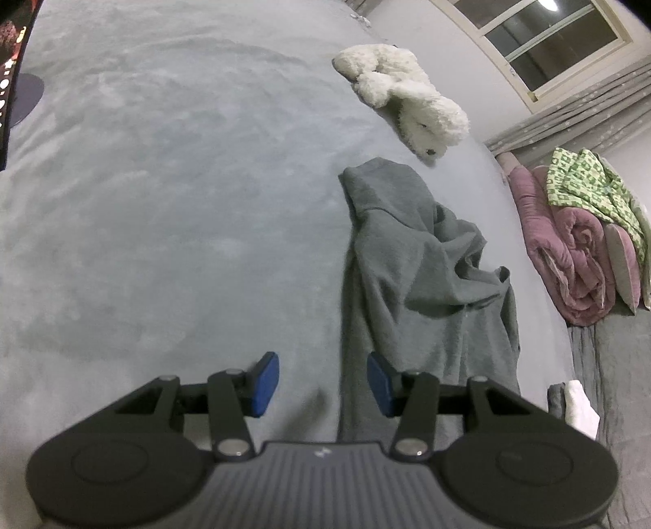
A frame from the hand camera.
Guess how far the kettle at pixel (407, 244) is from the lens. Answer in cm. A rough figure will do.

can't see any kettle

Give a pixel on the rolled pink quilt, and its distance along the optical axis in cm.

(570, 252), 77 cm

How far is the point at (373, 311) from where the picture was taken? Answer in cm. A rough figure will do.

21

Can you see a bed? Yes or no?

yes

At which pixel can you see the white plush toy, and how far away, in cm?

(402, 97), 41 cm

